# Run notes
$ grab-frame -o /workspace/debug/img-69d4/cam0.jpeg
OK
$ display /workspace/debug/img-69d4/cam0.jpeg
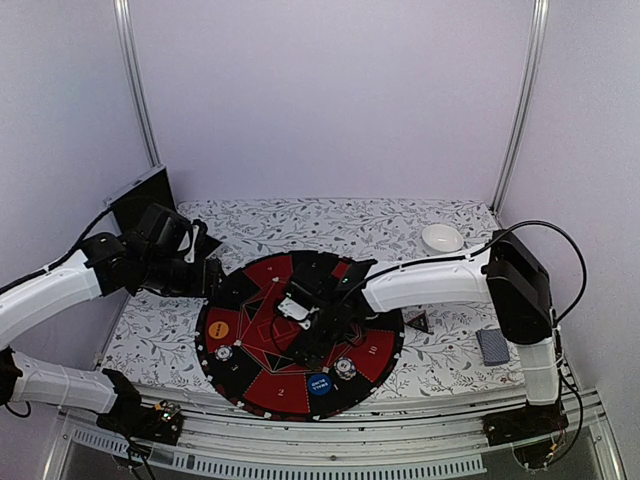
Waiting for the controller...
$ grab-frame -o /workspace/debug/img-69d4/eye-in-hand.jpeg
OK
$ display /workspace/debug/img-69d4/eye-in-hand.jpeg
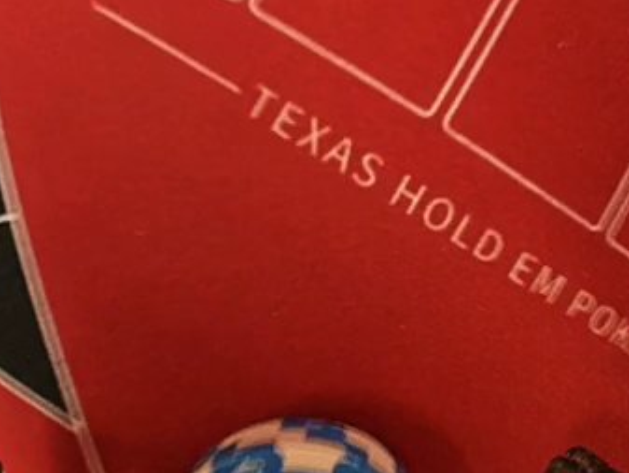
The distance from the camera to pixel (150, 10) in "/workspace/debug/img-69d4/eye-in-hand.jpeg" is 10 cm.
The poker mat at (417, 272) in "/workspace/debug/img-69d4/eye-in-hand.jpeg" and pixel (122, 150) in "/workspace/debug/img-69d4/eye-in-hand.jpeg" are 5 cm apart.
